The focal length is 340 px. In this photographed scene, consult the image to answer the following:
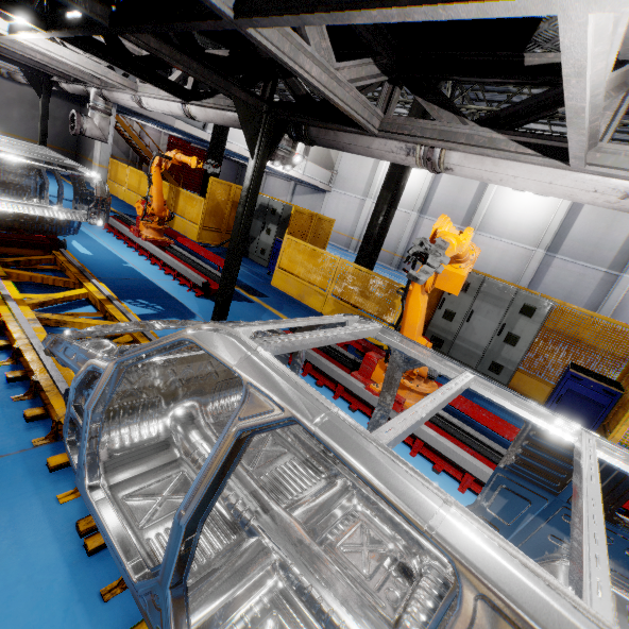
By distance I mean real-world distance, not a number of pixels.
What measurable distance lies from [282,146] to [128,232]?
5727 millimetres

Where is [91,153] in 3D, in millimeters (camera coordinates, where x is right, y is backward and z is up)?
(-10882, -16766, 7858)

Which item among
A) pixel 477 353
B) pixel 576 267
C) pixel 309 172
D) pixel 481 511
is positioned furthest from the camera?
pixel 309 172

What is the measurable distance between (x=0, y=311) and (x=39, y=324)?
474mm

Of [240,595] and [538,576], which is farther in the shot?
[240,595]

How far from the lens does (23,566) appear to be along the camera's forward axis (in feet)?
6.50

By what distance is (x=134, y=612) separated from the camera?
6.38 ft

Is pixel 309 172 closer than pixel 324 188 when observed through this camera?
Yes

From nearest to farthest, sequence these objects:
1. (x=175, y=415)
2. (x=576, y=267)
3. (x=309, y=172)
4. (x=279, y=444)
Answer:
(x=175, y=415) → (x=279, y=444) → (x=576, y=267) → (x=309, y=172)

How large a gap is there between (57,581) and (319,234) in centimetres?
1035

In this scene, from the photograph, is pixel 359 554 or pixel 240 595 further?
pixel 359 554

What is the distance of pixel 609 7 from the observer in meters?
1.20

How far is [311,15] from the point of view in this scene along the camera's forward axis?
6.20 feet

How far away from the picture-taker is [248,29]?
2.33 metres

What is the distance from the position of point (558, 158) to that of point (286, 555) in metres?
3.65

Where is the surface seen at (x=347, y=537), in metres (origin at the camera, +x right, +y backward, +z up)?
(0.25, -2.49, -1.66)

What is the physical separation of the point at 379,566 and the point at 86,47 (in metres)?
7.01

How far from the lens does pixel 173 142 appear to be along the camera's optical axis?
29233 mm

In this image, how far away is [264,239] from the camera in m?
11.8

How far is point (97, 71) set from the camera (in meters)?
6.53

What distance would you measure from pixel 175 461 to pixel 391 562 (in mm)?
1769

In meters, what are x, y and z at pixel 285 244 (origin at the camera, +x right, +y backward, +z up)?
(-0.81, -9.54, 1.94)

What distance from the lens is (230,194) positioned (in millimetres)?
12275
